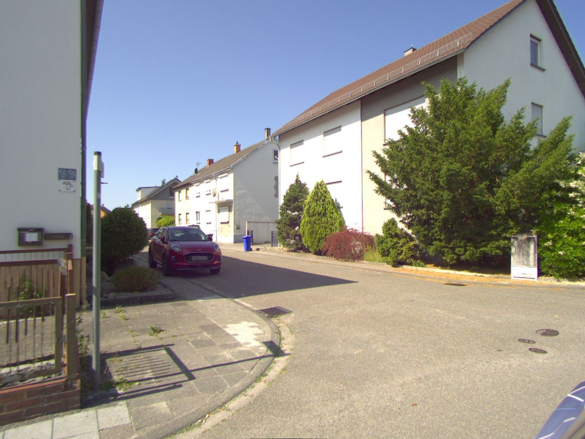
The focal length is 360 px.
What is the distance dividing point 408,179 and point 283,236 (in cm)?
990

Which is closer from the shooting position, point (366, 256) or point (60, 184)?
point (60, 184)

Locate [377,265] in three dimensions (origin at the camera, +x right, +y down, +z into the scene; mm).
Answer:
(3051, 1599, 13113)

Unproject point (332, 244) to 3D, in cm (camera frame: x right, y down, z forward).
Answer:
(174, 105, 1586)

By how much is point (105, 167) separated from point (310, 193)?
581 inches

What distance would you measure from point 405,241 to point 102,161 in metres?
11.2

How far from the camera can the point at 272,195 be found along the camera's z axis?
3310cm

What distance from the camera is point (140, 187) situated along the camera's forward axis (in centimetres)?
7486

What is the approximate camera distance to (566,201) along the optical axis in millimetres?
9434

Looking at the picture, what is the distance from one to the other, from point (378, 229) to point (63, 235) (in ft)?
42.2

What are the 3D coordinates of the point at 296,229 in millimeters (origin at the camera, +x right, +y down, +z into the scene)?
(219, 510, 19097)

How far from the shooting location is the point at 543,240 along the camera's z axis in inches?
384

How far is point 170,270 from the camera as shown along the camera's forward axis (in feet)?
36.8

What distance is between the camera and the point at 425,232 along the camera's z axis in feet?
39.1

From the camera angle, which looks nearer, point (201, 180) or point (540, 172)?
point (540, 172)

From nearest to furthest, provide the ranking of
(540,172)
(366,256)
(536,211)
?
(540,172) → (536,211) → (366,256)

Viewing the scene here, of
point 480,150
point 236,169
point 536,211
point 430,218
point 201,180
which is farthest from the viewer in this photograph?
point 201,180

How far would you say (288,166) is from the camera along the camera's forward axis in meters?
23.1

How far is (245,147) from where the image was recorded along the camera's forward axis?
38425 millimetres

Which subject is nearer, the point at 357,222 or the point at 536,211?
the point at 536,211

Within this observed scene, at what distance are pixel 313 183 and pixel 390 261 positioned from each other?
8.46 m

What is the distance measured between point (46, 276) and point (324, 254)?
40.5 ft

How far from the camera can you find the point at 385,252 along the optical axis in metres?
13.8
